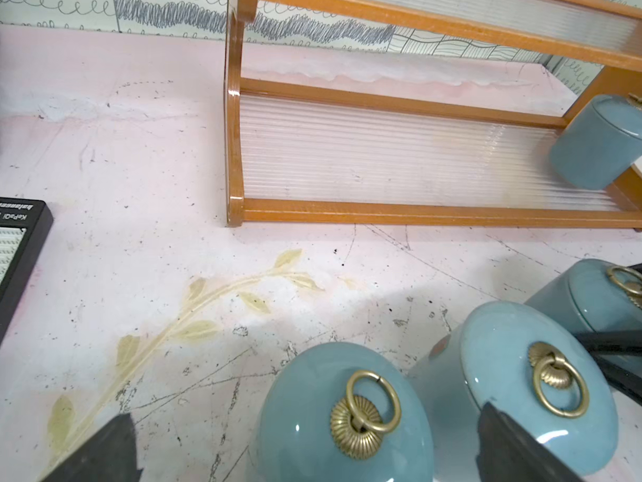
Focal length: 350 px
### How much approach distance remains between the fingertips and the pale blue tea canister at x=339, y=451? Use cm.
about 2 cm

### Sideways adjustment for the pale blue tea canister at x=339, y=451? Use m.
right by 0.01 m

